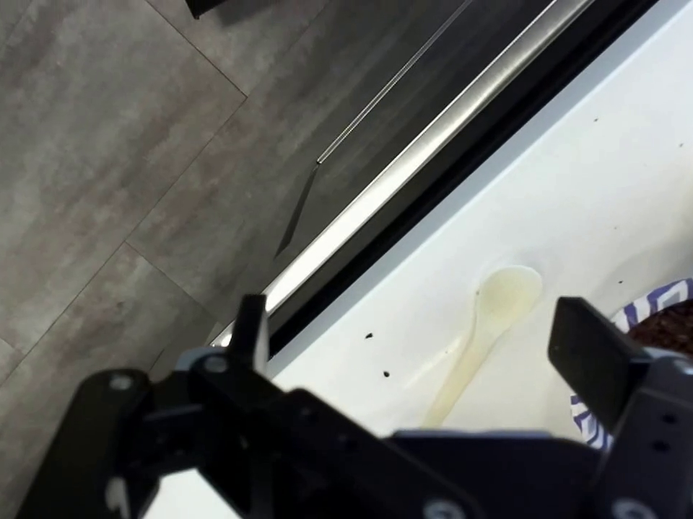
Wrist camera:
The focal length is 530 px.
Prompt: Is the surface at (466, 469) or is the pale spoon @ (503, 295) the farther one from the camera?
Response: the pale spoon @ (503, 295)

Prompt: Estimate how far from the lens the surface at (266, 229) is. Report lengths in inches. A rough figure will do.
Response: 49 inches

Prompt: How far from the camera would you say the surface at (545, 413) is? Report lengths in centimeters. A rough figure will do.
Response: 38 centimeters

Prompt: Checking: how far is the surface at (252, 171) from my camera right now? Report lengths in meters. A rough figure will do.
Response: 1.20 meters

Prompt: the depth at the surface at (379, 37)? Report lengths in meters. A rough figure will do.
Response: 1.10 meters

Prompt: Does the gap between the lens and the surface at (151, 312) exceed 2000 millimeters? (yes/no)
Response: no

